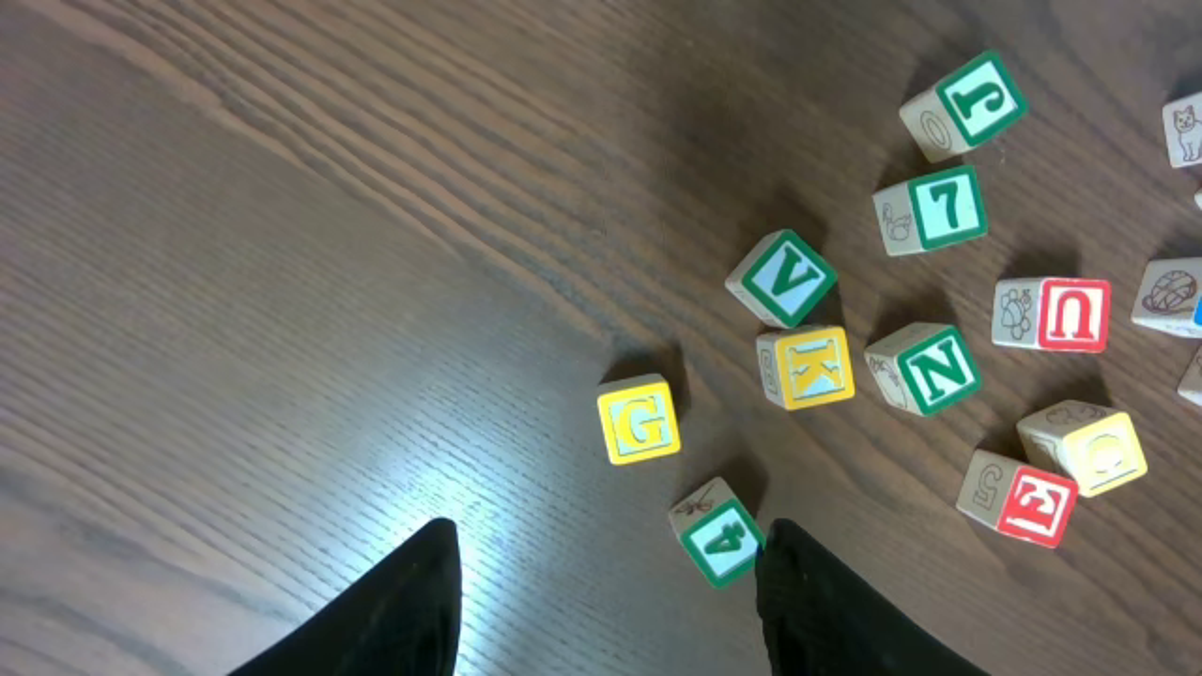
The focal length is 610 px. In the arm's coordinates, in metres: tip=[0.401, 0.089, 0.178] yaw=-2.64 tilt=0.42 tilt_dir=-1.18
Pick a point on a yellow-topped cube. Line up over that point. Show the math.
Yellow-topped cube: pixel (635, 410)
Where the gripper would land: (582, 398)
Gap right in the picture ~ 0.021 m
Gap up in the picture ~ -0.001 m
Picture right, in the arm's axes = (cos(yaw), sin(yaw)) = (cos(-2.64), sin(-2.64)) = (-0.877, -0.481)
Picture up, in the arm's axes = (-sin(yaw), cos(yaw)) = (0.481, -0.877)
Move = gap right * picture right + gap up * picture up = 0.021 * (-0.877, -0.481) + (-0.001) * (0.481, -0.877) = (-0.019, -0.009) m
Goal = tip + move = (0.401, 0.089) + (-0.019, -0.009) = (0.382, 0.080) m
Length of the move = sqrt((-0.019)**2 + (-0.009)**2) = 0.021 m
Lined up already (within 0.02 m)? 0.021 >= 0.02, so no
